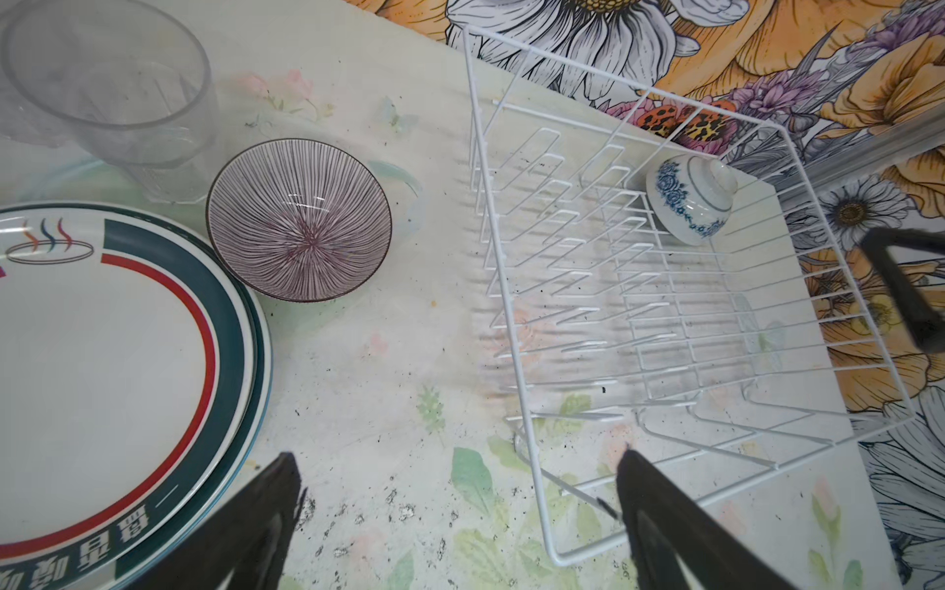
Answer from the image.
For alignment with the dish rack at (639,306), what lateral step should the arm take (m)? 0.218 meters to the right
How far into the scene is the dish rack at (639,306), counting from the camera (m)? 0.396 meters
